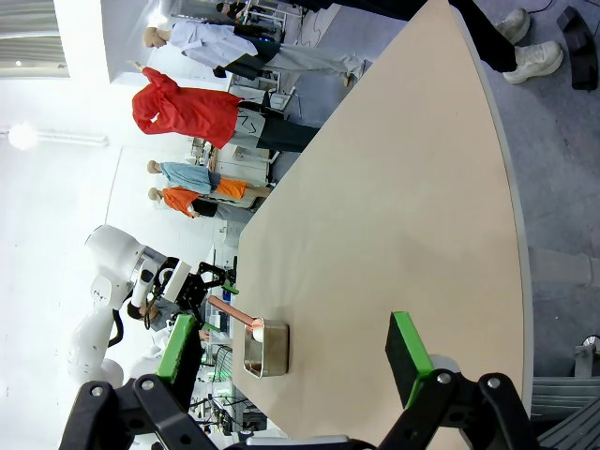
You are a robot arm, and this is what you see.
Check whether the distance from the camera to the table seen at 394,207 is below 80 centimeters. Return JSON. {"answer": true}
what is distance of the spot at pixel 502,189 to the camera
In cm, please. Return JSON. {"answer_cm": 23.6}
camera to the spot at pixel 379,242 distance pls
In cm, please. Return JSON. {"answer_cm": 40.6}
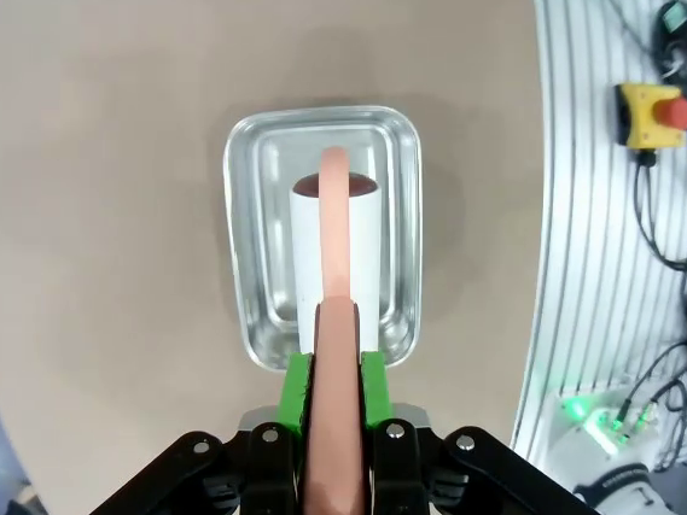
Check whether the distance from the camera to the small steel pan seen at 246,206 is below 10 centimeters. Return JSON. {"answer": false}
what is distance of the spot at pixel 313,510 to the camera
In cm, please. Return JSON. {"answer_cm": 9.3}
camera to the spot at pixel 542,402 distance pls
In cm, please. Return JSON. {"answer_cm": 57.0}
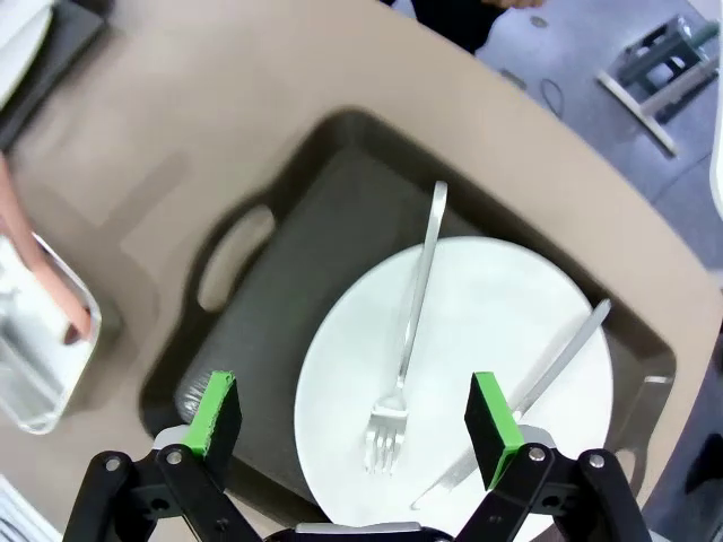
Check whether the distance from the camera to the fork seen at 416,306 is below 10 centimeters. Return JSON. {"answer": false}
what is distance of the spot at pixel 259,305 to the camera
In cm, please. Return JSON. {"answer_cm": 29.6}
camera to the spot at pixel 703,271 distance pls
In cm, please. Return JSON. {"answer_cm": 34.4}
